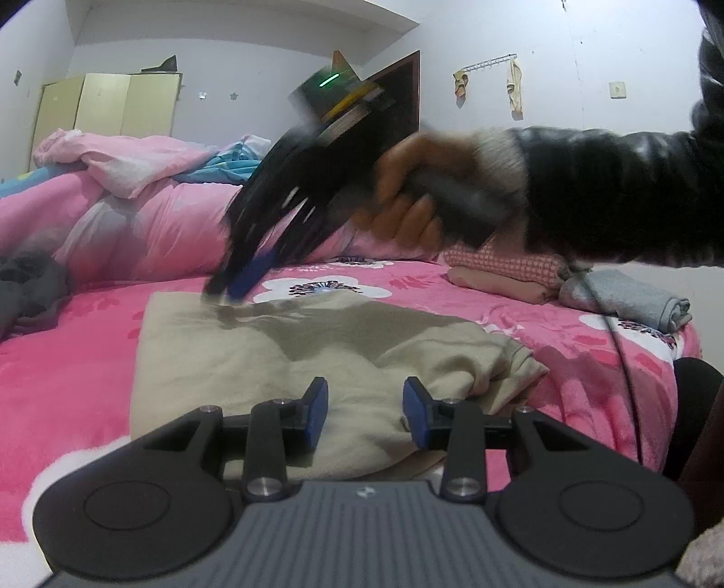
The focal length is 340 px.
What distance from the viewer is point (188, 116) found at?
2.050 m

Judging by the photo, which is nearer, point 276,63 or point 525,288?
point 525,288

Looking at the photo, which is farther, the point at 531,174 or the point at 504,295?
the point at 504,295

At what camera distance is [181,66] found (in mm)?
1869

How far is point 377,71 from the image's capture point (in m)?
2.472

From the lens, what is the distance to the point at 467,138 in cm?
21.5

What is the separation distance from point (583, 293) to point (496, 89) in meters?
1.652

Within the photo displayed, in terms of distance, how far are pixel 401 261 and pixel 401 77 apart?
2.037m

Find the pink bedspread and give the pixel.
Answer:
(67, 361)

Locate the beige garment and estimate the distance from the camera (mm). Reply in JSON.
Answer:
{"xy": [281, 357], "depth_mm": 191}

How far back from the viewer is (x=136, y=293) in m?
0.484

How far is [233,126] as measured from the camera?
2.260 m

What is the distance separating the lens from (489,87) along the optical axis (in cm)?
157.0

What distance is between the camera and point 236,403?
0.140 m

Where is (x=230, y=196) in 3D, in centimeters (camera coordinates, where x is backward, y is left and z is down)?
(-68.6, 30.1, -25.5)

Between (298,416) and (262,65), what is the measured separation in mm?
3095

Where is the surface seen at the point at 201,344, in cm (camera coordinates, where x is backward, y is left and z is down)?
(-18.9, 10.0, 2.1)

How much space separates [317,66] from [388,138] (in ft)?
10.065

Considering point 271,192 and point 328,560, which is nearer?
point 328,560
